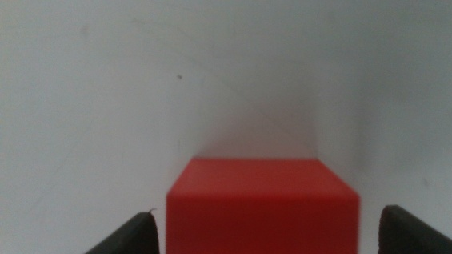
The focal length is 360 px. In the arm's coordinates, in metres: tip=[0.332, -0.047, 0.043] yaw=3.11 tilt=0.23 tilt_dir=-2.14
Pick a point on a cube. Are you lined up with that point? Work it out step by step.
Cube: pixel (262, 223)
Spot straight below the gripper: (267, 238)
Gap right in the picture ~ -0.003 m
Gap up in the picture ~ 0.011 m
Picture right, in the arm's axes = (cos(yaw), sin(yaw)) = (cos(3.11), sin(3.11)) = (-1.000, 0.032)
Picture up, in the arm's axes = (-sin(yaw), cos(yaw)) = (-0.032, -1.000)
Move = gap right * picture right + gap up * picture up = -0.003 * (-1.000, 0.032) + 0.011 * (-0.032, -1.000) = (0.003, -0.011) m
New position = tip + move = (0.332, -0.047) + (0.003, -0.011) = (0.335, -0.058) m
Length of the move = sqrt(0.003**2 + (-0.011)**2) = 0.011 m
Lined up (within 0.02 m)? 0.011 < 0.02, so yes
